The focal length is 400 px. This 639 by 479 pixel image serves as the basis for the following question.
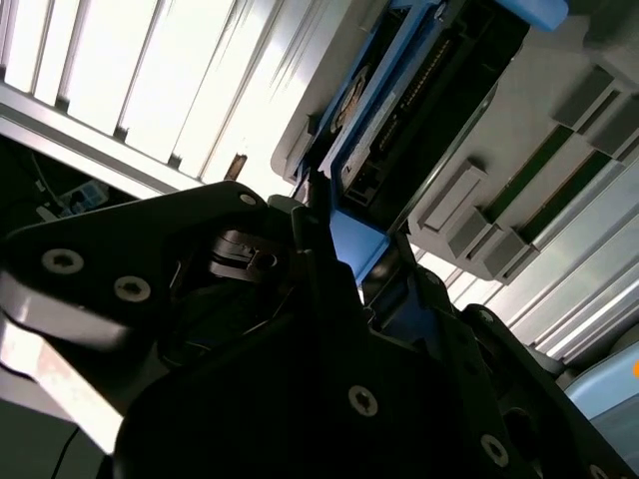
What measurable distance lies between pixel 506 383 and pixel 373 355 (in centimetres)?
5.0

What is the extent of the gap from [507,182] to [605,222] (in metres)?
0.097

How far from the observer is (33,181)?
1.149 meters

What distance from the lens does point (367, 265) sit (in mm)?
132

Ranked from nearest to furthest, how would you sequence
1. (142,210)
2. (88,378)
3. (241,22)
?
(88,378) → (142,210) → (241,22)

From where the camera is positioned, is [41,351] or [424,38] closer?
[41,351]

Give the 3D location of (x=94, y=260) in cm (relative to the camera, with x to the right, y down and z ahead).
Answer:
(-3.9, 0.4, 6.9)

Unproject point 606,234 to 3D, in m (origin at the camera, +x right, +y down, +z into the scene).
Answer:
(0.229, -0.003, 0.310)

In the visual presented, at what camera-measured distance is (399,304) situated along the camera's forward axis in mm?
120

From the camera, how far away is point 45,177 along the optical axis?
1.144 meters

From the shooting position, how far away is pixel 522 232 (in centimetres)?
29.8

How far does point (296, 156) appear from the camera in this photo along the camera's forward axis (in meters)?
0.260

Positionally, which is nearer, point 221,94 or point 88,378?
point 88,378

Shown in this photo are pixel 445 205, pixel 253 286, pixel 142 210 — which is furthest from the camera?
pixel 445 205

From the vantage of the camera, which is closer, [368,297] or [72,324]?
[72,324]

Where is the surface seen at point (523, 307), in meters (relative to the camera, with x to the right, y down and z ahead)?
(0.184, 0.063, 0.351)

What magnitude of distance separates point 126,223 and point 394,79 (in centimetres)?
9.3

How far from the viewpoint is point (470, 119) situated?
0.375 feet

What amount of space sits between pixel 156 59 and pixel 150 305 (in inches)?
9.10

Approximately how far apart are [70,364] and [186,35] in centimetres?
23.4

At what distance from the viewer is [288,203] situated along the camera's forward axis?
4.88 inches

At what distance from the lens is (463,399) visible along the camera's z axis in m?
0.074

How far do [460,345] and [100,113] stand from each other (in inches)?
10.72
